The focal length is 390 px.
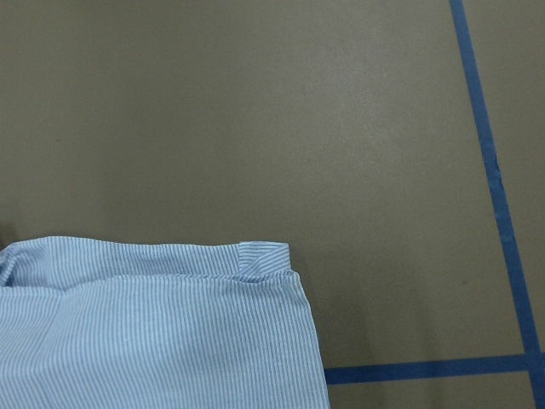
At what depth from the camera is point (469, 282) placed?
261 millimetres

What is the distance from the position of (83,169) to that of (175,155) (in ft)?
0.235

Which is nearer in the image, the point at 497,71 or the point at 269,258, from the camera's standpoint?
the point at 269,258

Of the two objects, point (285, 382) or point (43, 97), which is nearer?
point (285, 382)

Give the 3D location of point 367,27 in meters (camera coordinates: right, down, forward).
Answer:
(0.075, -0.141, 0.315)

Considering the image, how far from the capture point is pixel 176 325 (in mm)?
247

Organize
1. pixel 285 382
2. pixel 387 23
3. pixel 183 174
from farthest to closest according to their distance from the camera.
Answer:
1. pixel 387 23
2. pixel 183 174
3. pixel 285 382

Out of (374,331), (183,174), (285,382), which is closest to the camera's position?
(285,382)

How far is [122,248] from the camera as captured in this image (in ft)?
0.926

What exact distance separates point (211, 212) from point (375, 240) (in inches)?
4.65

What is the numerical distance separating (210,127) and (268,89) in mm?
54

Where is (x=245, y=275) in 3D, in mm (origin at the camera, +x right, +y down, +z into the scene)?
(-19, 48, 264)

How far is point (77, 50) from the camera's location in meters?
0.330

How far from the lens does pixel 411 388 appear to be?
24.7 cm

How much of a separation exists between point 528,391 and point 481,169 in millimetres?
146

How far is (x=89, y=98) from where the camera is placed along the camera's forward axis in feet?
1.040

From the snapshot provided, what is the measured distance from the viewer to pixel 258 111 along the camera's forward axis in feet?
0.996

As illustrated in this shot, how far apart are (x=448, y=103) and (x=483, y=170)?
56 mm

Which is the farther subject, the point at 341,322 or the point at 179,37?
the point at 179,37

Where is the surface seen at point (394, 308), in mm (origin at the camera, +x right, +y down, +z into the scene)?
(80, 70, 260)

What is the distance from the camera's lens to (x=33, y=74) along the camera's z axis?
326 mm

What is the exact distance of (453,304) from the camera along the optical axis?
25.8 centimetres

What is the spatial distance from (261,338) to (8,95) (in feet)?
0.930
